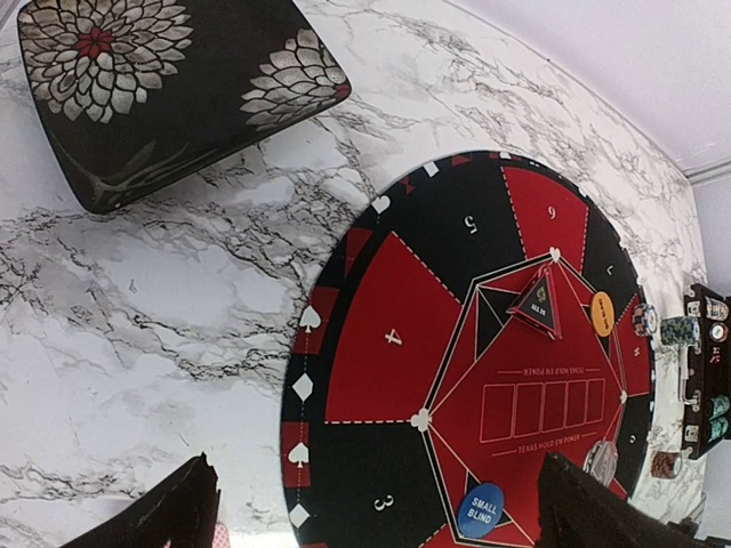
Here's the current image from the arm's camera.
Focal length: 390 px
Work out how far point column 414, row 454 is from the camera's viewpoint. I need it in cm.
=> Approx. 24.9cm
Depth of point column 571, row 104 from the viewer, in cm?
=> Approx. 42.7cm
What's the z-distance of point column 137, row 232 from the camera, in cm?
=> Approx. 19.6cm
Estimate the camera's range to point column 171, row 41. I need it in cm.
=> Approx. 20.7cm
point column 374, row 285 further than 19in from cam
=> No
